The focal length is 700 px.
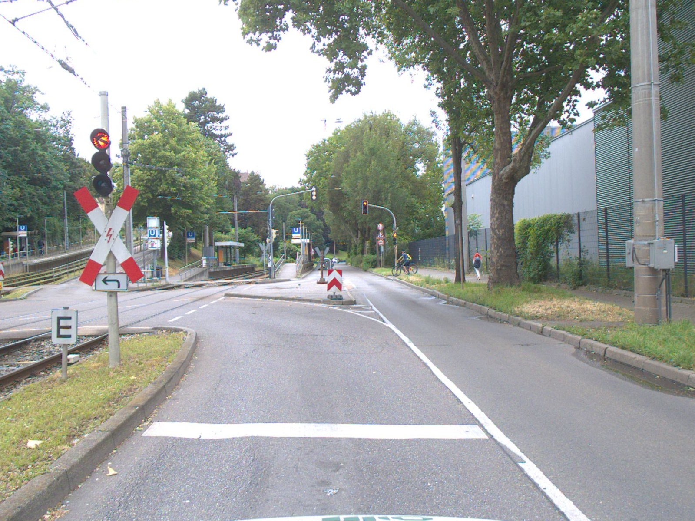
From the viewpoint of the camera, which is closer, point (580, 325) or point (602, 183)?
point (580, 325)

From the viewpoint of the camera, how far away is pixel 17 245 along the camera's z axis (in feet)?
252

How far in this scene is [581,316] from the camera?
1556cm

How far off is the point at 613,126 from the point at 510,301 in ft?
16.3

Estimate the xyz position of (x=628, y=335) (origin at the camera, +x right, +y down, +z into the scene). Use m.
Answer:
(4.52, 1.15, 11.30)

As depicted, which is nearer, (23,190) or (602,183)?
(602,183)

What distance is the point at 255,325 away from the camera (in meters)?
15.8

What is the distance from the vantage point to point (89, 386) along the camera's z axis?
7.94 meters

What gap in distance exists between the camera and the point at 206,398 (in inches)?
297

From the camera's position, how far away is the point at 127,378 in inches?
319

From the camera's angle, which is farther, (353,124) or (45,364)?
(353,124)

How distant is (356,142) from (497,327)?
6475 cm

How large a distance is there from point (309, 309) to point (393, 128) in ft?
187

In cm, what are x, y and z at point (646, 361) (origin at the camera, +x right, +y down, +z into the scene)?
(429, 138, 1012)

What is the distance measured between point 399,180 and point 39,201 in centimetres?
3989

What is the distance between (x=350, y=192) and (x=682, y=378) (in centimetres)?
6078

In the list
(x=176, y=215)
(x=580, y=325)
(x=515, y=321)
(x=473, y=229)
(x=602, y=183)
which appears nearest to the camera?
(x=580, y=325)

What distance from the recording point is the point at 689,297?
1796 cm

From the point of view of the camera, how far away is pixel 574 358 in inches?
442

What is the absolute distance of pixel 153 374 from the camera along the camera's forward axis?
841 cm

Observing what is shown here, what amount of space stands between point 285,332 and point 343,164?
64.9 m

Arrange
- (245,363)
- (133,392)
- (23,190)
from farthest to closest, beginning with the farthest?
(23,190), (245,363), (133,392)

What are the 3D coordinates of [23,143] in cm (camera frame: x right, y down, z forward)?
(-3580, -1236, 7716)
